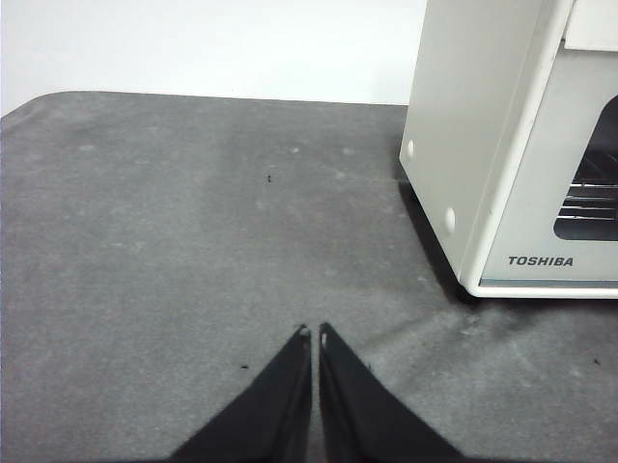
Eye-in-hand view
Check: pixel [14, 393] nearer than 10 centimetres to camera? nope
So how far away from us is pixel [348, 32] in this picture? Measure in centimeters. 63.3 centimetres
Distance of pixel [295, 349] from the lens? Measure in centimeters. 10.3 centimetres
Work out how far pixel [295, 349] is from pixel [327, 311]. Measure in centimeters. 19.5 centimetres
